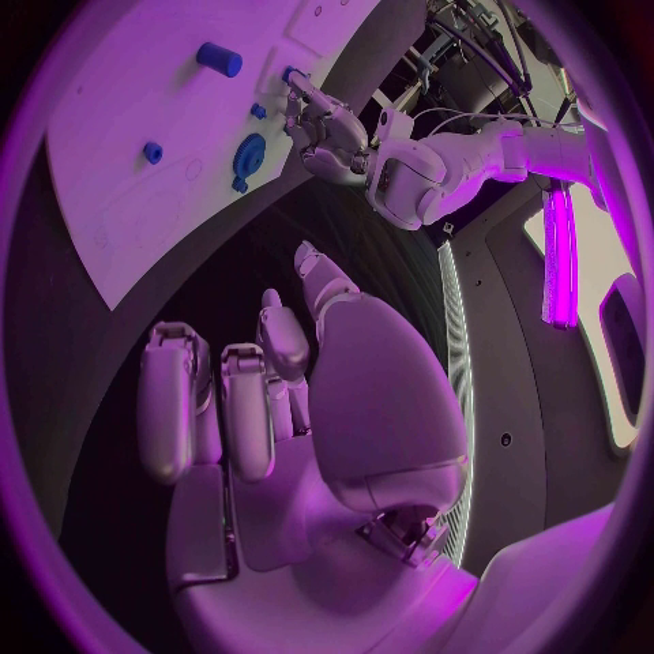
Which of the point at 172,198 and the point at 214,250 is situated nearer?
the point at 172,198

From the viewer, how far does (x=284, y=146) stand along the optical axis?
289 millimetres

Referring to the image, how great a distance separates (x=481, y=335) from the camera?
125.0cm

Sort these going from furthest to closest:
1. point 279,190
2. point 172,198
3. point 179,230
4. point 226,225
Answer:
point 279,190 > point 226,225 > point 179,230 > point 172,198

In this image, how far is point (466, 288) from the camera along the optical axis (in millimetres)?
1657

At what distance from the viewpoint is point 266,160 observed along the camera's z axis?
0.275 m

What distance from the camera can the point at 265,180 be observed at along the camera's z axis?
0.324 metres

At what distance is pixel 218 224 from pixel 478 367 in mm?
1731

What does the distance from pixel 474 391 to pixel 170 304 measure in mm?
1701

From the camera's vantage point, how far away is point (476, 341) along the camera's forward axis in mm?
1271

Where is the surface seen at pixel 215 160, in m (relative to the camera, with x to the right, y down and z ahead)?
(-0.133, -0.167, 0.170)

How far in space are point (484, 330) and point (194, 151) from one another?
193.6cm

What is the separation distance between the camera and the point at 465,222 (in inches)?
84.72

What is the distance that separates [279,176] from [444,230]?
9.071 feet

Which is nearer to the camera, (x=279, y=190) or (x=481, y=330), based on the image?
(x=279, y=190)

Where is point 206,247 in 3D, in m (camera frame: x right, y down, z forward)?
(-0.225, -0.124, 0.302)

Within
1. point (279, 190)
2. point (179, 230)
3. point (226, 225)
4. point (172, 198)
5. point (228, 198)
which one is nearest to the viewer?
point (172, 198)

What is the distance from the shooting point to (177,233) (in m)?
0.189

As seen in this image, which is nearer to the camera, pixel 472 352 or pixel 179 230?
pixel 179 230

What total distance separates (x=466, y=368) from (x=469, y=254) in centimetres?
140.4

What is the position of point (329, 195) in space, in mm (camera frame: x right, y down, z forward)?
(41, -638, 1002)

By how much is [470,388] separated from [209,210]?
167.0 cm

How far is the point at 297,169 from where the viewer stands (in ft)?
1.474
